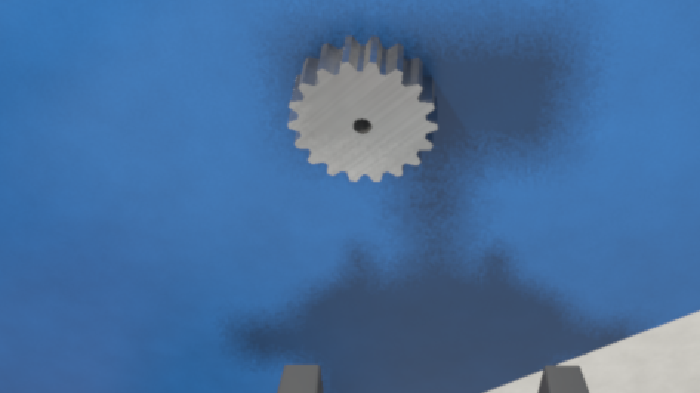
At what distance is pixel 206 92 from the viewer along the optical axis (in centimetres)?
20.8

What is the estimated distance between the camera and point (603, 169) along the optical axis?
0.705 ft

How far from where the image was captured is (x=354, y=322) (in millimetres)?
282

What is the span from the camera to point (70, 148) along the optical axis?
229mm

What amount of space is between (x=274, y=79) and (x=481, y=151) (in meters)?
0.07

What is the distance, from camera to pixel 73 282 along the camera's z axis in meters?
0.28

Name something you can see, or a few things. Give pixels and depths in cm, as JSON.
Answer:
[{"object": "gear", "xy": [369, 95], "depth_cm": 18.7}]

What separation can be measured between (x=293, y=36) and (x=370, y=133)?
35 mm

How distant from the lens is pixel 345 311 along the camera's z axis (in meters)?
0.28

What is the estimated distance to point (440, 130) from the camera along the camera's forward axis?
21.0 centimetres

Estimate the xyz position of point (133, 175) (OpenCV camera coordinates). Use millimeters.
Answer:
(-73, -7, 234)

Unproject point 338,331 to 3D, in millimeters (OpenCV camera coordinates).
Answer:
(-5, 58, 287)

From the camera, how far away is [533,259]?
24.7 cm
